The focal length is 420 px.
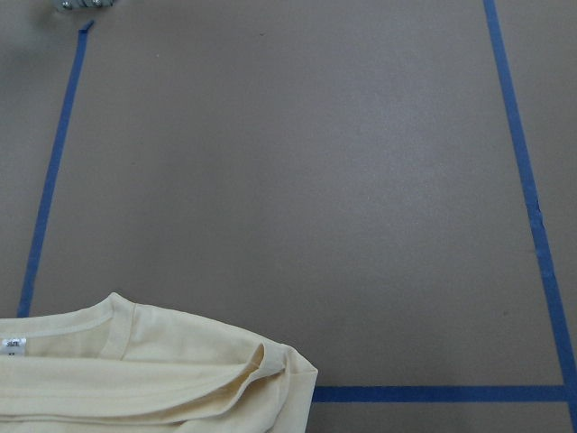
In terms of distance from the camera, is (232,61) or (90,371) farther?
(232,61)

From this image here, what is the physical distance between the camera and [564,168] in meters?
0.325

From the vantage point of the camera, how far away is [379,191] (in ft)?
1.094

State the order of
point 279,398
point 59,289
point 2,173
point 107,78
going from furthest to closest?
1. point 107,78
2. point 2,173
3. point 59,289
4. point 279,398

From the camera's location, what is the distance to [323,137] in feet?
1.169

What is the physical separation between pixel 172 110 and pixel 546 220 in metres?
0.324

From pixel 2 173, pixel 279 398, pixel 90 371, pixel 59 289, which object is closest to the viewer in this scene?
pixel 279 398

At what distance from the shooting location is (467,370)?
28.1 centimetres

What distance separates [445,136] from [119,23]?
343 millimetres

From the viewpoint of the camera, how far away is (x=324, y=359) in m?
0.292

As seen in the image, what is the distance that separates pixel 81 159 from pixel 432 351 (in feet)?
1.085

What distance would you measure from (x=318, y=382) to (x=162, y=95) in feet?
0.937

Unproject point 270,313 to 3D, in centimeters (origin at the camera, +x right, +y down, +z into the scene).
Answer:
(-1.5, 7.2, 30.7)

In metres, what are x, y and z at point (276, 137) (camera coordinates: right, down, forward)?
(-0.012, -0.067, 0.361)

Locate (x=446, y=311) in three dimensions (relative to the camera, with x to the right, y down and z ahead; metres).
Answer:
(0.111, 0.068, 0.295)

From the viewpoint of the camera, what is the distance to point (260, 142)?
361 mm

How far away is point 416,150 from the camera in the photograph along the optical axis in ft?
1.127

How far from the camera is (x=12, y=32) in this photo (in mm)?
441

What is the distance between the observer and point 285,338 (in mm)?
300

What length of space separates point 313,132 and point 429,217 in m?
0.121

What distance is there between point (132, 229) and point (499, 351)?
290mm

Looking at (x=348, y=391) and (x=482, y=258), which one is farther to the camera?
(x=482, y=258)

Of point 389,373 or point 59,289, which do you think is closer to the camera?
point 389,373
